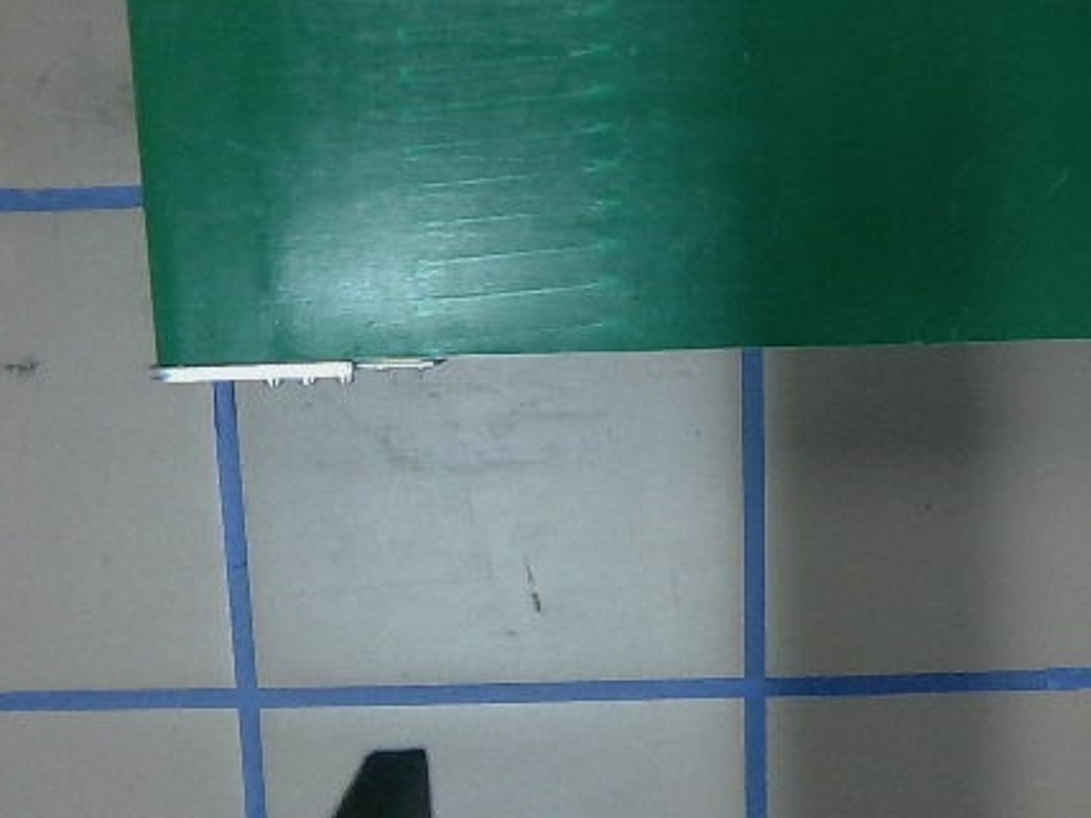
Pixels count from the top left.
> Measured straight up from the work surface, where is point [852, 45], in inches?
2.9 inches.
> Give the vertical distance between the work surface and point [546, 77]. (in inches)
2.8 inches.
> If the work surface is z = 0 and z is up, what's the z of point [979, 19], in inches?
2.9 inches.
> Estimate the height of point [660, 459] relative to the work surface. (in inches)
0.0 inches.
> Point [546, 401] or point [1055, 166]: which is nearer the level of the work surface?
Point [546, 401].
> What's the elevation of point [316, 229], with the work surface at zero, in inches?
2.8 inches.
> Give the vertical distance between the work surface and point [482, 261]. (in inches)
2.8 inches.
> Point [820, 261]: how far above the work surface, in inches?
2.9 inches.
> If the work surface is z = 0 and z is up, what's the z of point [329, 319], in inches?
2.9 inches.
